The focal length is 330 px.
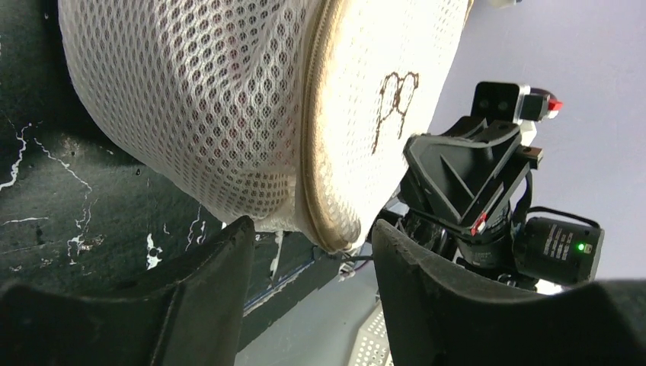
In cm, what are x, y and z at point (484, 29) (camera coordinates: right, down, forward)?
(32.8, -30.6, 63.6)

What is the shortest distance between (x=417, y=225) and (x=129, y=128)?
1.353ft

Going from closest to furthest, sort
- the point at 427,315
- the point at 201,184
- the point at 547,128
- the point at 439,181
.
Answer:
1. the point at 427,315
2. the point at 201,184
3. the point at 439,181
4. the point at 547,128

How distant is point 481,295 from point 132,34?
0.126 m

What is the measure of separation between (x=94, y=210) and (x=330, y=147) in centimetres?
14.1

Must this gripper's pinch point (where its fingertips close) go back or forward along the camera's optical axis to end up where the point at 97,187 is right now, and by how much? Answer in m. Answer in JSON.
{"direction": "forward", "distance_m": 0.026}

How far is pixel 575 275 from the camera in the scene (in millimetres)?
272

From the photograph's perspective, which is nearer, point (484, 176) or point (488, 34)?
point (484, 176)

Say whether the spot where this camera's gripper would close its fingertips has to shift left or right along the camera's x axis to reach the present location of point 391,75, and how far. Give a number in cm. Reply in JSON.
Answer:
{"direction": "right", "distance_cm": 3.7}

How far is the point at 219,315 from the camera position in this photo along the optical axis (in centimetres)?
9.5

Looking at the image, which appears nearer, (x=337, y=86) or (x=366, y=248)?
(x=337, y=86)

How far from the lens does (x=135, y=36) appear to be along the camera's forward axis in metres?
0.107

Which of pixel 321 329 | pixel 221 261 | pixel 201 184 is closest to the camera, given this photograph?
pixel 221 261

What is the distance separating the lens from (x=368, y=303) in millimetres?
786

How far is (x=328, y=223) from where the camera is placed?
13.5 centimetres

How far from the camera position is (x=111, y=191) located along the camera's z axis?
0.599ft

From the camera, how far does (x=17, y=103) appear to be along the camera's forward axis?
13.7 cm

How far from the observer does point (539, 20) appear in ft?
1.939

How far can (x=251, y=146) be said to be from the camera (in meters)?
0.115

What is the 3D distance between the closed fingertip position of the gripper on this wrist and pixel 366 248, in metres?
0.456

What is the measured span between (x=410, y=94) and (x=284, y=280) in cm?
27.7

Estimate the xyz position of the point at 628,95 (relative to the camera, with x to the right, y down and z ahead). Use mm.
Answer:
(527, -153, 551)

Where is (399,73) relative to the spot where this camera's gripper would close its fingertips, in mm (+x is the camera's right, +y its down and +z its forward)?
(42, -72, 10)

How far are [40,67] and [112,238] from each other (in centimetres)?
9.6

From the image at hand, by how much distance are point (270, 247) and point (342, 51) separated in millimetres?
268

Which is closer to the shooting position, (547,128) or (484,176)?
(484,176)

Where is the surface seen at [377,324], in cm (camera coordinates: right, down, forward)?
(14.2, 32.4, 77.1)
